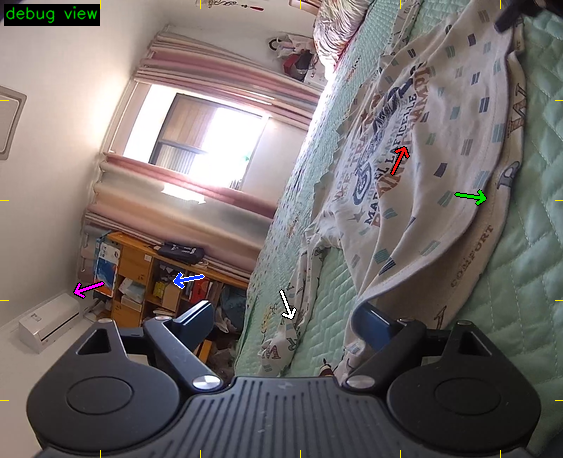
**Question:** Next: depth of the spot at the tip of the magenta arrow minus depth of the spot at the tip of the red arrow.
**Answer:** approx. 2.16m

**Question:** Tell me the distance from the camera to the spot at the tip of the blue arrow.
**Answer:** approx. 2.32m

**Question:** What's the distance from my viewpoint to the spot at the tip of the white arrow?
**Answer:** approx. 0.40m

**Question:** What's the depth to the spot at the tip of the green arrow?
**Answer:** approx. 0.12m

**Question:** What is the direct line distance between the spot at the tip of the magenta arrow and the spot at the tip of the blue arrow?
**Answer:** approx. 1.50m

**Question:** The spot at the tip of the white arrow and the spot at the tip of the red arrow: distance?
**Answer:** approx. 0.29m

